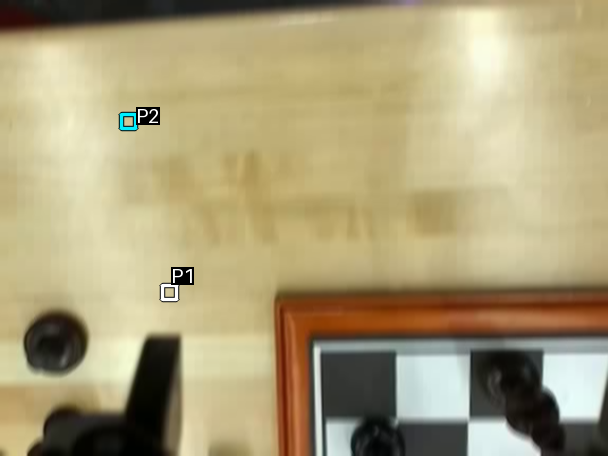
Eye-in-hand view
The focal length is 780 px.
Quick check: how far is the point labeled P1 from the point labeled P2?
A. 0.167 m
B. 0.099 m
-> B
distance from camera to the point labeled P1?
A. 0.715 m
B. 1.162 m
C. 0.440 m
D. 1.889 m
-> C
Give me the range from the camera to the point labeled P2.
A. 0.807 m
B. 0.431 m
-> B
